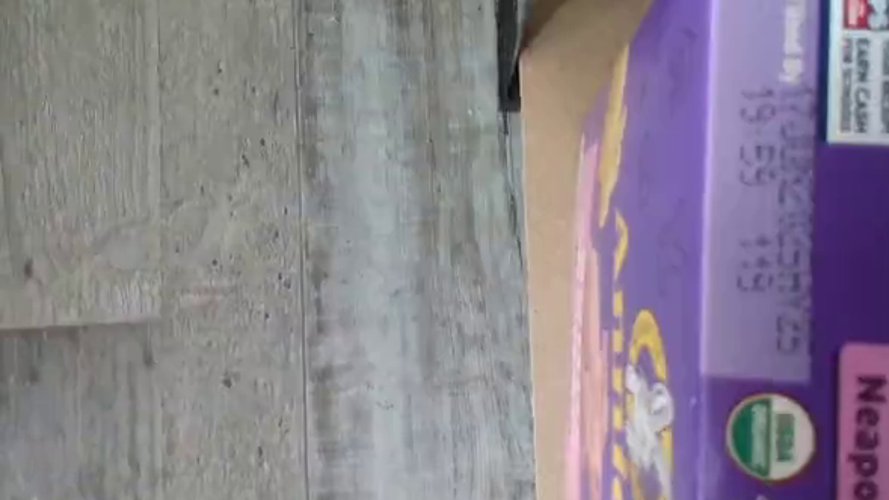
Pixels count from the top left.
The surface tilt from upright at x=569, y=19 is 87 degrees.
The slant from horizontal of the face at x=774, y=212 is 8 degrees.
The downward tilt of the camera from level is 88 degrees.
